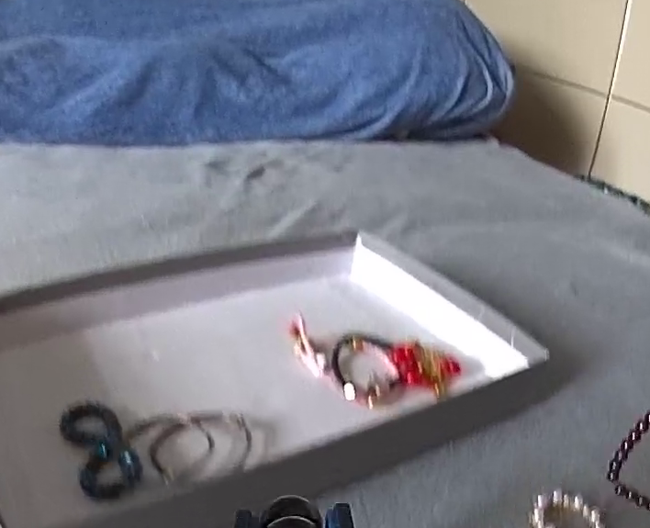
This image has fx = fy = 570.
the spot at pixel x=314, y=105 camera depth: 102.5 centimeters
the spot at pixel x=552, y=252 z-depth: 60.0 centimeters
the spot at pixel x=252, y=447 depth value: 25.6 centimeters
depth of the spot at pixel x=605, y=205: 86.2 centimeters
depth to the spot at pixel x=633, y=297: 52.0 centimeters
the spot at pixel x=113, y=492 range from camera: 21.2 centimeters
